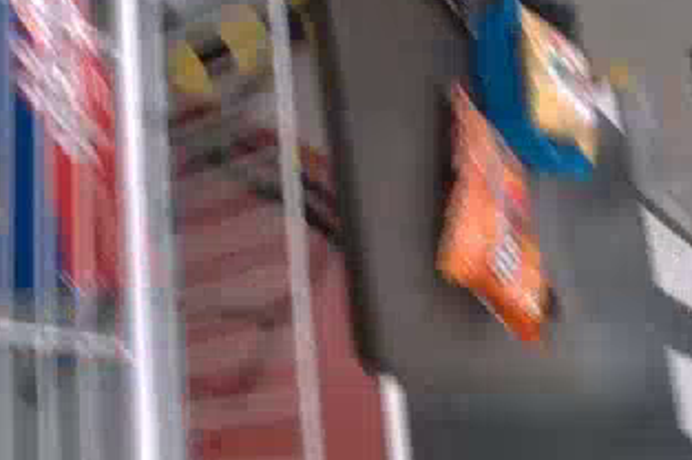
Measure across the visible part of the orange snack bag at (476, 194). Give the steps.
True span ≈ 34.4 cm
Edges: (454, 87), (502, 321)
Span in the image = √((502 − 454)² + (321 − 87)²) = 239 px
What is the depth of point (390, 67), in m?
1.145
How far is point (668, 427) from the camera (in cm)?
473.2
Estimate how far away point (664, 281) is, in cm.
527.9
